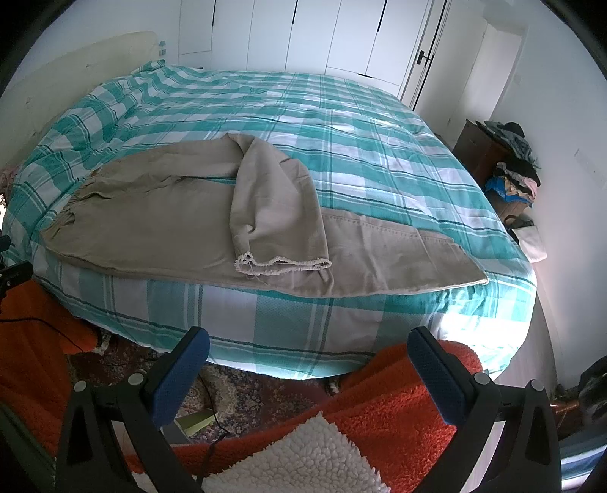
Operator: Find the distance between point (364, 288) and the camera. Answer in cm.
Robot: 29.2 cm
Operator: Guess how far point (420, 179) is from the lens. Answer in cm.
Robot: 55.6 cm
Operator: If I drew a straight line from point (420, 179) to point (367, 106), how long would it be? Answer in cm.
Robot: 60.8 cm
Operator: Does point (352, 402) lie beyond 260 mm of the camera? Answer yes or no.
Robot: no
